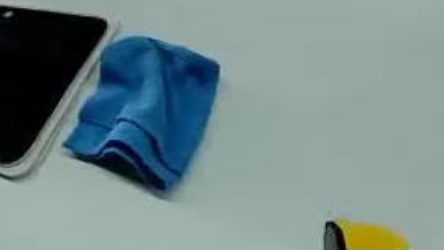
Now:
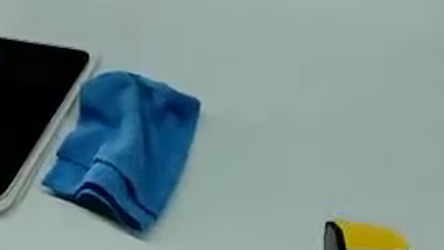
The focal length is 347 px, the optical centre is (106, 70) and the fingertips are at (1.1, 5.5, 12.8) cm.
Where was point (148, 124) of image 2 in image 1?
[170, 87]
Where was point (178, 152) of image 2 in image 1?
[199, 112]
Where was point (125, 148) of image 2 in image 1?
[148, 108]
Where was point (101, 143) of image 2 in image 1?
[122, 105]
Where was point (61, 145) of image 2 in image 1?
[82, 108]
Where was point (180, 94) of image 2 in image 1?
[200, 57]
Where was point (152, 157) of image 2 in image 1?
[173, 118]
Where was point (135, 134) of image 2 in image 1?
[157, 95]
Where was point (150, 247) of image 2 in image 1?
[173, 208]
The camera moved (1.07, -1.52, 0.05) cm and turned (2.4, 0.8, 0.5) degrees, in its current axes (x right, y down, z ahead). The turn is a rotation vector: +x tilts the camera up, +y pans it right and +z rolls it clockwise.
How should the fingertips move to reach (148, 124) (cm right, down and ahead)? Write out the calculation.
In image 1: (170, 87)
Lens distortion: small
With the camera's turn undone = (170, 87) rotated by (-2.4, -0.8, -0.5) degrees = (165, 101)
Parallax in y = 101 - 124 = -23 px
Pixels from centre = 101 - 70 = 31 px
Depth = (focal length * move down - pixels from centre * move ahead) / parallax = (347 * (-1.52) - 31 * 0.05) / (-23) = (-527.44 - 1.55) / (-23) = -528.99 / (-23) = 23.0 cm
Right of the camera = (x - centre x) * depth / focal length = (148 - 106) * 23.0 / 347 = 2.8 cm
Down from the camera = (y - centre y) * depth / focal length = (124 - 70) * 23.0 / 347 = 3.6 cm
Offset = (right, down, depth) - fingertips = (2.8, 3.6, 23.0) - (1.1, 5.5, 12.8) = (1.7, -1.9, 10.2) cm
Is that point where the fingertips would close? no
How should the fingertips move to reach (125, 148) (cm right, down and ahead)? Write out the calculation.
In image 1: (148, 108)
Lens distortion: small
With the camera's turn undone = (148, 108) rotated by (-2.4, -0.8, -0.5) degrees = (144, 122)
Parallax in y = 122 - 148 = -26 px
Pixels from centre = 122 - 70 = 52 px
Depth = (focal length * move down - pixels from centre * move ahead) / parallax = (347 * (-1.52) - 52 * 0.05) / (-26) = (-527.44 - 2.6) / (-26) = -530.04 / (-26) = 20.4 cm
Right of the camera = (x - centre x) * depth / focal length = (125 - 106) * 20.4 / 347 = 1.1 cm
Down from the camera = (y - centre y) * depth / focal length = (148 - 70) * 20.4 / 347 = 4.6 cm
Offset = (right, down, depth) - fingertips = (1.1, 4.6, 20.4) - (1.1, 5.5, 12.8) = (0.0, -0.9, 7.6) cm
Is that point where the fingertips would close? no
